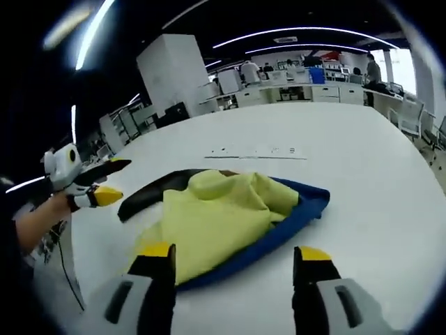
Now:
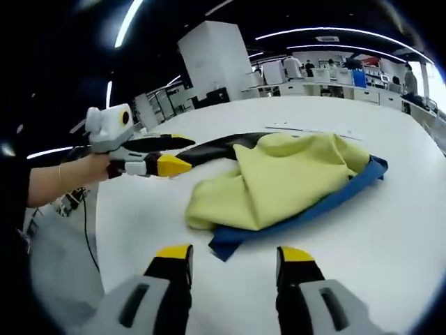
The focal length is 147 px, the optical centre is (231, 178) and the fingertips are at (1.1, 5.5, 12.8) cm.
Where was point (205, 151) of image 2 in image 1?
[146, 195]
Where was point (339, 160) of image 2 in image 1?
[260, 205]
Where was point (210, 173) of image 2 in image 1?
[149, 220]
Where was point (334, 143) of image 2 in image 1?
[253, 186]
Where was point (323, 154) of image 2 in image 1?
[244, 199]
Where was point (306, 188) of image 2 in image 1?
[223, 241]
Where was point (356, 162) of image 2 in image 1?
[281, 206]
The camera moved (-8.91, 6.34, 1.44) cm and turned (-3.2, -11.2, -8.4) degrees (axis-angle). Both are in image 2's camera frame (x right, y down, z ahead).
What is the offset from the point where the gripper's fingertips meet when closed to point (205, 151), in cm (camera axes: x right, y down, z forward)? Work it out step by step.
In image 1: (146, 195)
Lens distortion: too large to triangulate
Depth by eye ~ 35.3 cm
Right of the camera ~ -6.3 cm
Down from the camera ~ -6.7 cm
Offset = (right, down, depth) - fingertips = (-6.3, -6.7, 35.3) - (1.1, 5.5, 12.8) = (-7.4, -12.2, 22.5) cm
Would closing now pinch that exact spot? no
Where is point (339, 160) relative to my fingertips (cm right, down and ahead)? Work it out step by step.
In image 1: (260, 205)
Lens distortion: too large to triangulate
Depth by eye ~ 17.9 cm
Right of the camera ~ 16.5 cm
Down from the camera ~ -2.8 cm
Offset = (right, down, depth) - fingertips = (16.5, -2.8, 17.9) - (1.1, 5.5, 12.8) = (15.4, -8.3, 5.1) cm
Would closing now pinch that exact spot? no
